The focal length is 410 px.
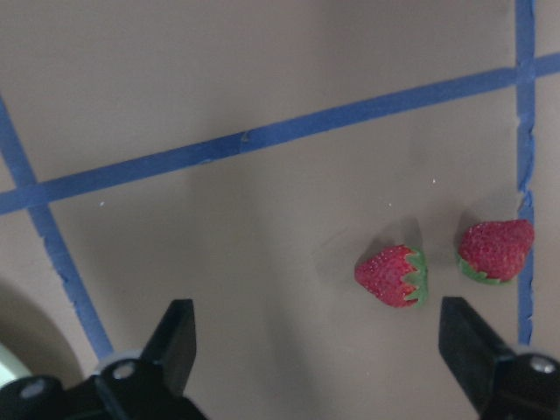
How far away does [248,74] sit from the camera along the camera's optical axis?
0.18 m

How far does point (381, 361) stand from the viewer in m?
0.24

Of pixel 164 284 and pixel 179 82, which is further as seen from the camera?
pixel 164 284

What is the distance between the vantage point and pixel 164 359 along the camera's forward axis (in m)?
0.11

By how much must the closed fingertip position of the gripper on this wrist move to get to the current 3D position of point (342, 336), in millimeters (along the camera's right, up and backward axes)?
(20, -34, -74)

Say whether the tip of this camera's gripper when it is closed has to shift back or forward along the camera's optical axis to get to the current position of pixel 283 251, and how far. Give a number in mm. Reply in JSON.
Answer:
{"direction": "forward", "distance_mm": 51}

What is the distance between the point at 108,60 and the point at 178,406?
5.71 inches

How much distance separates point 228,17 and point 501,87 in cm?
13.2

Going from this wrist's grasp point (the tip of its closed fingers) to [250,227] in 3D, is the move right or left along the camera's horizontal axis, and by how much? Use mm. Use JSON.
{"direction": "left", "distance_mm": 29}

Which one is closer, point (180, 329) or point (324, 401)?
point (180, 329)

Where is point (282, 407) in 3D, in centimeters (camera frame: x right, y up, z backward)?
(-0.3, -11.9, -24.5)

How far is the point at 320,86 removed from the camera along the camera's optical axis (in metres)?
0.18

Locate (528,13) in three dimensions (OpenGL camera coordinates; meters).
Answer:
(0.111, 0.090, -0.187)

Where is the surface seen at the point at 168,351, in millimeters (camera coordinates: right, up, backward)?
(-33, -39, -113)

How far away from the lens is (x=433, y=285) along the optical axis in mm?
231

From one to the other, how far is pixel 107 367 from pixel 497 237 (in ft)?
0.58

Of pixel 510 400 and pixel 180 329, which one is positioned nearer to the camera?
pixel 510 400

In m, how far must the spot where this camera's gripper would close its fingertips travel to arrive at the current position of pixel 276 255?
0.06

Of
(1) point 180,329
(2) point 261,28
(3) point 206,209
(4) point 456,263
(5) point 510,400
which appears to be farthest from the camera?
(4) point 456,263

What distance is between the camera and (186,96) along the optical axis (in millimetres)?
179

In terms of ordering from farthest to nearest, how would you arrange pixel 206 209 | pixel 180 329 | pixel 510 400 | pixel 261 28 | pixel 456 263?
pixel 456 263
pixel 206 209
pixel 261 28
pixel 180 329
pixel 510 400

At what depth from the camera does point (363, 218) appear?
0.21 metres

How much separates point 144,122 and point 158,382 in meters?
0.12

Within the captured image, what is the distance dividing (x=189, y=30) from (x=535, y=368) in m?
0.17

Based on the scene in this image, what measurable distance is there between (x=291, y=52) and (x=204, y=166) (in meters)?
0.07

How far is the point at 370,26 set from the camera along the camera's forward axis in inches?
7.08

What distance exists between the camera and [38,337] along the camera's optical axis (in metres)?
0.21
